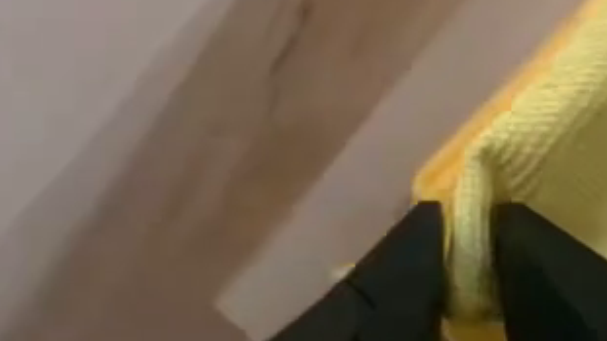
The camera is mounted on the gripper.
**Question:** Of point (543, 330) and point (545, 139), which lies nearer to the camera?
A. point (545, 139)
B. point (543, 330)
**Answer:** B

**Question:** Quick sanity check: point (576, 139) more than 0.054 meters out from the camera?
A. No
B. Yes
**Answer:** B

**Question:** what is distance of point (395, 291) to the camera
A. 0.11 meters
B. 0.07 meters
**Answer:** B

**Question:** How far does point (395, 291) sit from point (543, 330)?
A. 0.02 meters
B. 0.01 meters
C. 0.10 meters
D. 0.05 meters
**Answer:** A

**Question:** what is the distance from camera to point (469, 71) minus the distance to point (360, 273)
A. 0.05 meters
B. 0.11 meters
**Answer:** A

